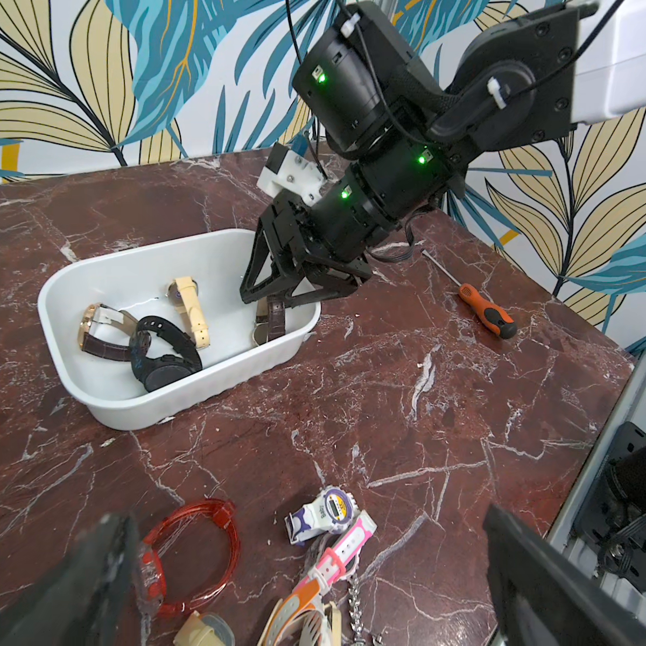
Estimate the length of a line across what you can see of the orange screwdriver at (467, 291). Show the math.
Actual span ≈ 18.2 cm
Opposite edges: (433, 256), (512, 336)
Apparent span = √((512 - 433)² + (336 - 256)²) = 112 px
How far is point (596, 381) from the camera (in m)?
0.52
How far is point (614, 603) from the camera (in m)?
0.07
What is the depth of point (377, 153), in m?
0.27
